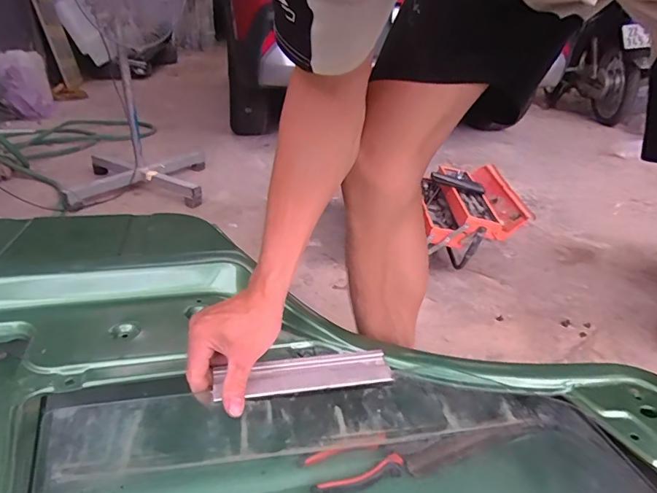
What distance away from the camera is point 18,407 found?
46.3cm

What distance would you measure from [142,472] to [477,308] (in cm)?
98.7

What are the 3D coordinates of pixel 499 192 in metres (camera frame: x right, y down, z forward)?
(0.537, -0.169, 1.459)

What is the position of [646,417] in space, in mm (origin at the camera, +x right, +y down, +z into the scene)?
(341, 184, 507)

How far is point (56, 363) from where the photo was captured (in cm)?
51.9

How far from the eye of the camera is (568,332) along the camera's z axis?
1.125 meters

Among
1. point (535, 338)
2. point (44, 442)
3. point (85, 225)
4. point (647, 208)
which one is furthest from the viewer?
point (647, 208)

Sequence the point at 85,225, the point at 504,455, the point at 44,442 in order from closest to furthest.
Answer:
the point at 44,442 → the point at 504,455 → the point at 85,225

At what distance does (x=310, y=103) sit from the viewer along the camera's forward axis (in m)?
0.488

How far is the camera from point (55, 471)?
1.317 feet

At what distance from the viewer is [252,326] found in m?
0.476

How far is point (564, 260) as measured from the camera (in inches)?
58.85

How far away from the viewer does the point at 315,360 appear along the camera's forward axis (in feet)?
1.764

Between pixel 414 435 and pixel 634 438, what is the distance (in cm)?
22.9

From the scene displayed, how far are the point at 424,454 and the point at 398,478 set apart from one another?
0.041 m

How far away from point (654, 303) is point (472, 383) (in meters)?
1.075

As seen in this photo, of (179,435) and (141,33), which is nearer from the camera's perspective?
(179,435)

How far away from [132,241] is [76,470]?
0.382 metres

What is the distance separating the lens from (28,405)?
478 millimetres

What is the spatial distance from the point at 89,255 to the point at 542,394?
64.8 centimetres

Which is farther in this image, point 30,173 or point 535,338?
point 30,173

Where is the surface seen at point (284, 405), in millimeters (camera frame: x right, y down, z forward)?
(-47, 168, 477)

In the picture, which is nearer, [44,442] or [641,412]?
[44,442]
